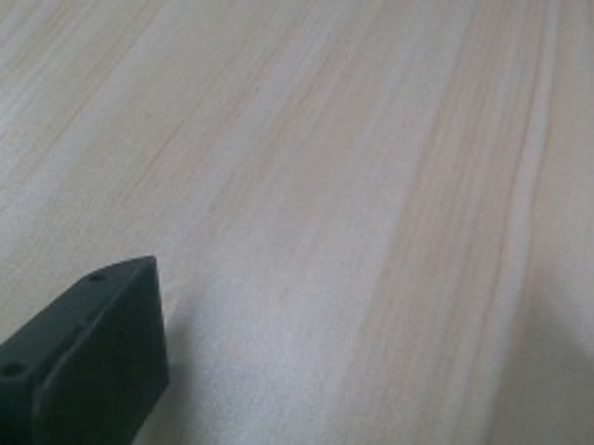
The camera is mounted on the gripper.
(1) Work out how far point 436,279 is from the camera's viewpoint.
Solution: ~112 mm
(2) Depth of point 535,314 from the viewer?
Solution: ~107 mm
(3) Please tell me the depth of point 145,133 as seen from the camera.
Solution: ~137 mm
